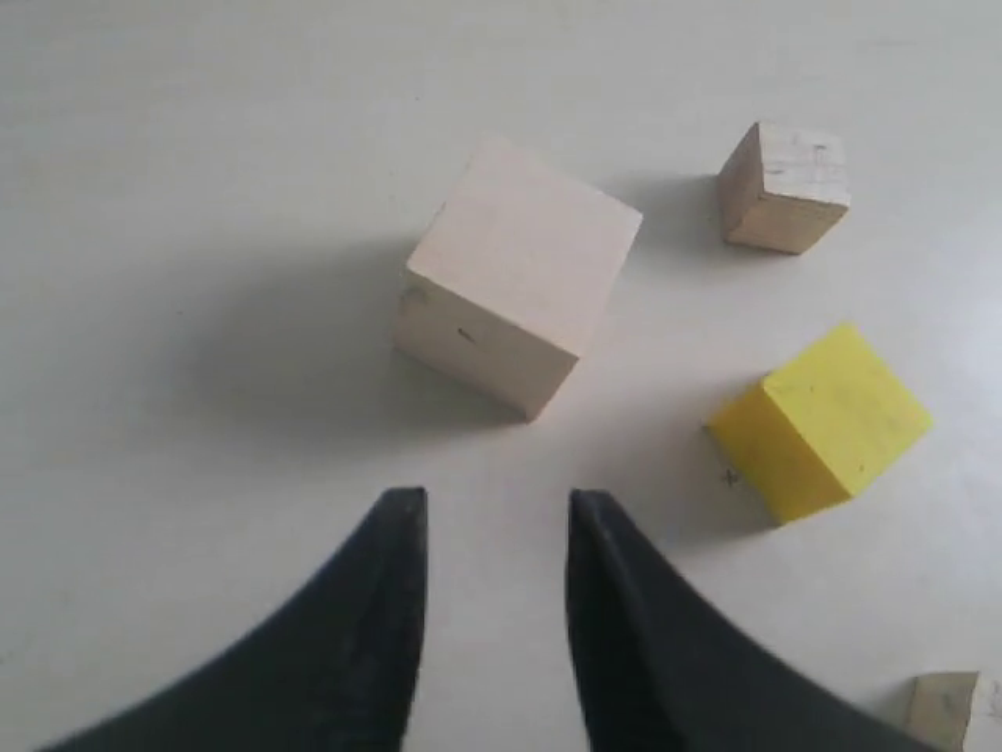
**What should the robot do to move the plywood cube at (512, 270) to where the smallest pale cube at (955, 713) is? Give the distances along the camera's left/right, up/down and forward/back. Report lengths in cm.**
right: 18.6 centimetres, down: 18.5 centimetres and forward: 0.8 centimetres

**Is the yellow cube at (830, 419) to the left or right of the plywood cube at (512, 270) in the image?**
right

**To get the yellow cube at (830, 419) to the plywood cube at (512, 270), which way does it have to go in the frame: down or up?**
up

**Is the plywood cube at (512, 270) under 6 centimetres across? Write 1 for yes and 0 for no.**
0

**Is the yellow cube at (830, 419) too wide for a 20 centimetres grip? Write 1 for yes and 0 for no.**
0

